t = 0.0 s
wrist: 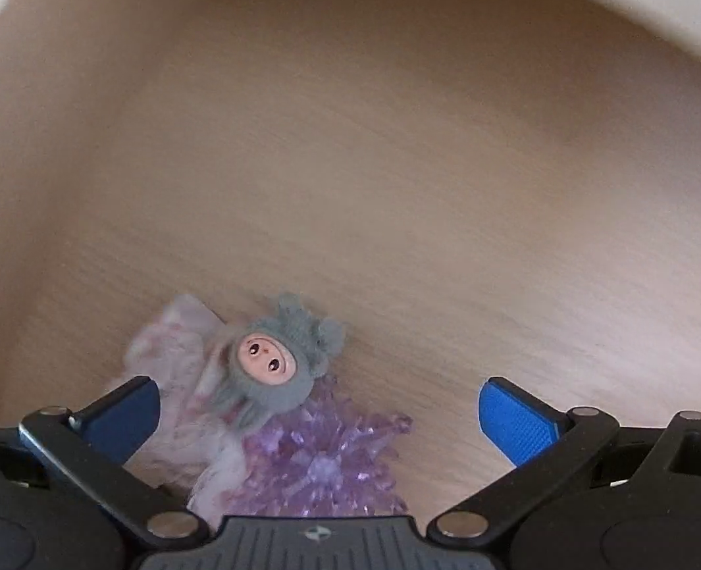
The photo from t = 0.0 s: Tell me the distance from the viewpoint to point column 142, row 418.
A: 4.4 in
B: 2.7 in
A
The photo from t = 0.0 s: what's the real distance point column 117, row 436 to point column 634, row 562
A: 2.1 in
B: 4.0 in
B
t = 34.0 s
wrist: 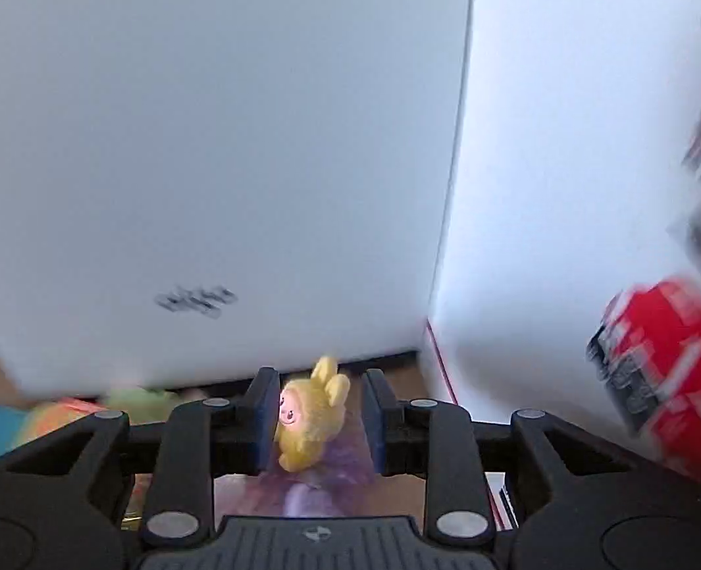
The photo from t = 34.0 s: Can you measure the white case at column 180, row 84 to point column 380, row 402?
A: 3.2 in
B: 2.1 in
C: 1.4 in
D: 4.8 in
D
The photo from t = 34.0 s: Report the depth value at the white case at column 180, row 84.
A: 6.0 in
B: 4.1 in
A
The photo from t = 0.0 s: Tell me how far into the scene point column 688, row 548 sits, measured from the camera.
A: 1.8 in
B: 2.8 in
A
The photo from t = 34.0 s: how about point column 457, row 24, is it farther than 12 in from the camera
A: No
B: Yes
A
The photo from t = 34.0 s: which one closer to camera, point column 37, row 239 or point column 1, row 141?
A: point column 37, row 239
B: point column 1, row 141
B
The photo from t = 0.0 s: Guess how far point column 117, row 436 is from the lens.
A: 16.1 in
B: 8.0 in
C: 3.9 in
C
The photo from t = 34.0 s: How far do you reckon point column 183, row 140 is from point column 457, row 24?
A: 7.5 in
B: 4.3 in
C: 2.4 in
B
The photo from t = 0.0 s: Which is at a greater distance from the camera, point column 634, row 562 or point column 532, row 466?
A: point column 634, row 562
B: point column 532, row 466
B
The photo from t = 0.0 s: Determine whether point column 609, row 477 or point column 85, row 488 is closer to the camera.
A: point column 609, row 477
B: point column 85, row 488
B
